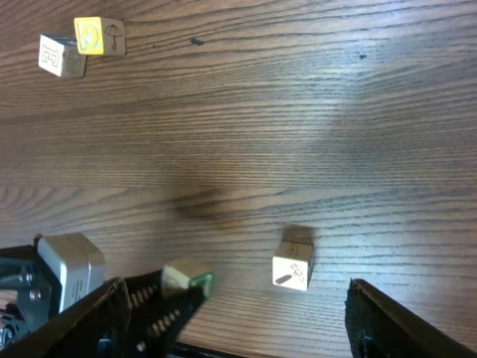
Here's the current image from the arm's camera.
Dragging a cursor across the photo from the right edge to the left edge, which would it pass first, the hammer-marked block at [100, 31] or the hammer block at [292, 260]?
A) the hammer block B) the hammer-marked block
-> A
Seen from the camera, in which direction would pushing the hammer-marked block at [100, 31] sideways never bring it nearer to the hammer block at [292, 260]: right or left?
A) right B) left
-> B
